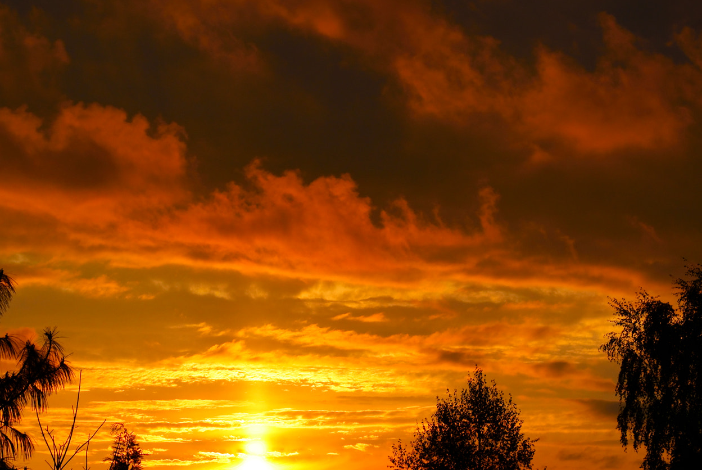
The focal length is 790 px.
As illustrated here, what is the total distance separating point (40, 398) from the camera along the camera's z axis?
1906cm

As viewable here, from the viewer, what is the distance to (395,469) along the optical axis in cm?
4743

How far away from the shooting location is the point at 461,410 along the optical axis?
49072 millimetres

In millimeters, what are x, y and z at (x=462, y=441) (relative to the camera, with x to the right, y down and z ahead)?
(6630, 12401, 47734)

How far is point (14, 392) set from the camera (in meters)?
18.7

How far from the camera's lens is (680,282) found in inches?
1654

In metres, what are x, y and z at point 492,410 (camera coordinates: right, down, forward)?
(8.52, 10.72, 48.77)

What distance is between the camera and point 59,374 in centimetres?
1916

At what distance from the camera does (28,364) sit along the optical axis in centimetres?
1902

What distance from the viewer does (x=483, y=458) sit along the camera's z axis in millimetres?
47505

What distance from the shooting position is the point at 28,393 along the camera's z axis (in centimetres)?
1894

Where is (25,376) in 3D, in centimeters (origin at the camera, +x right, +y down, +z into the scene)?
(-815, 354, 1892)
